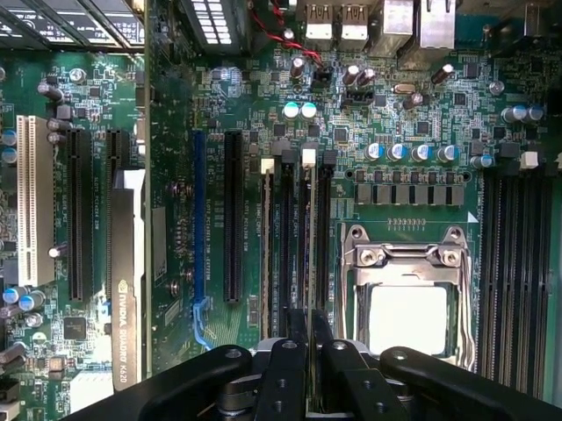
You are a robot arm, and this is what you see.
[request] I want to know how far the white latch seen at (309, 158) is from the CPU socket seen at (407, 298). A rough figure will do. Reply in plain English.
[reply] As the crow flies, the white latch seen at (309, 158) to the CPU socket seen at (407, 298) is 9cm.
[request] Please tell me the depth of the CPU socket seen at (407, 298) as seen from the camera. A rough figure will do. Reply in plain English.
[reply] The range from the camera to the CPU socket seen at (407, 298) is 19cm.
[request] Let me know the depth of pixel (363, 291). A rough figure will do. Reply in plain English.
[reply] The range from the camera to pixel (363, 291) is 19cm.
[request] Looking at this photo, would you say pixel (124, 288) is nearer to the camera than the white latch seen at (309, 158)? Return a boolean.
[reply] True
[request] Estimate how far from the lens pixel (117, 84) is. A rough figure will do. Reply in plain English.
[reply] The distance between the camera and pixel (117, 84) comes out to 18cm.
